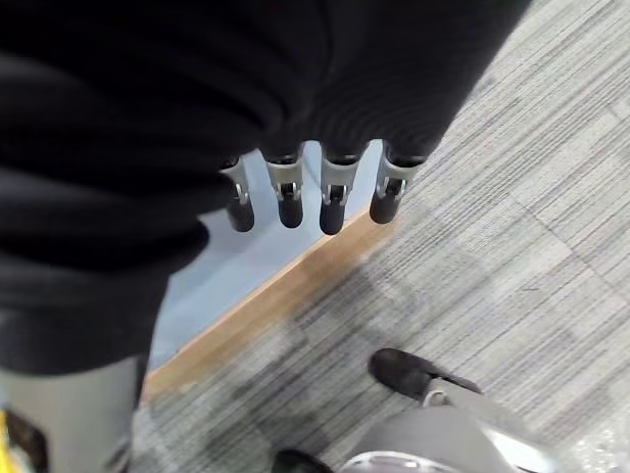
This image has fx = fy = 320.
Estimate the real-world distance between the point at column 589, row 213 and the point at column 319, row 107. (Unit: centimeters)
~63.4 centimetres
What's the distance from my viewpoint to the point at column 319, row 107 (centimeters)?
~9.1 centimetres
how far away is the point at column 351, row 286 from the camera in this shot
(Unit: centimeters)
~57.4 centimetres
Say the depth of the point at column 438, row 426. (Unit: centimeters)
~23.0 centimetres
